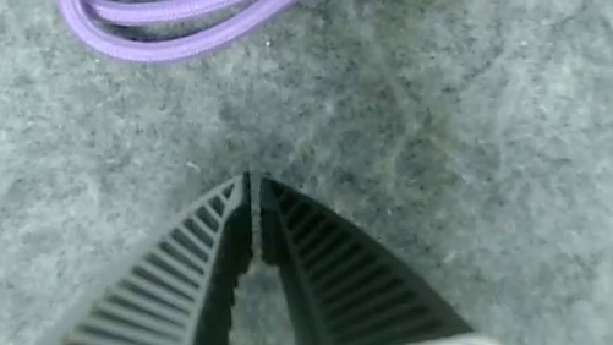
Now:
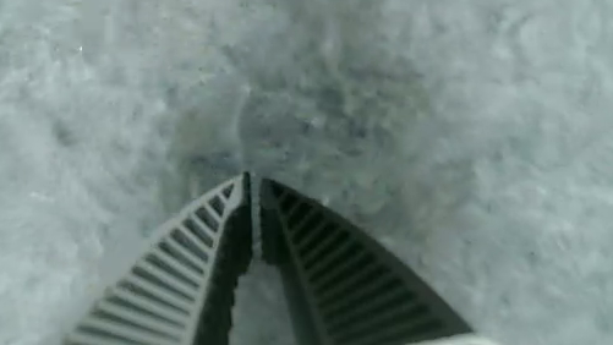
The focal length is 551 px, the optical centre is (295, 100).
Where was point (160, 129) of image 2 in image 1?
[320, 138]
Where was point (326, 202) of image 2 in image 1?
[451, 257]
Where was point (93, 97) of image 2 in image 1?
[267, 89]
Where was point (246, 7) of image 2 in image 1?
[430, 49]
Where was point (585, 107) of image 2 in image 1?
out of view
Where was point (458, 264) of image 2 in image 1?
out of view
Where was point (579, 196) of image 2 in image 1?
out of view
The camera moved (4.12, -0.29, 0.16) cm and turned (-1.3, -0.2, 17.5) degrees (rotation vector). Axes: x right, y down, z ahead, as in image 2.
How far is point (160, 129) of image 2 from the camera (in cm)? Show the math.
Match in image 1: (320, 138)
Lens distortion: small
With the camera's turn undone = (320, 138) rotated by (1.3, 0.2, -17.5) degrees = (330, 116)
Disparity in x = 330 - 160 = 170 px
Pixels from centre = 330 - 295 = 35 px
Depth = (focal length * move right - pixels from centre * move ahead) / disparity = (551 * 4.12 - 35 * 0.16) / 170 = (2270.12 - 5.6) / 170 = 2264.52 / 170 = 13.3 cm
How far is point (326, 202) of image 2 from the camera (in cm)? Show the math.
Match in image 1: (451, 257)
Lens distortion: small
With the camera's turn undone = (451, 257) rotated by (1.3, 0.2, -17.5) degrees = (490, 190)
Disparity in x = 490 - 326 = 164 px
Pixels from centre = 490 - 295 = 195 px
Depth = (focal length * move right - pixels from centre * move ahead) / disparity = (551 * 4.12 - 195 * 0.16) / 164 = (2270.12 - 31.2) / 164 = 2238.92 / 164 = 13.7 cm
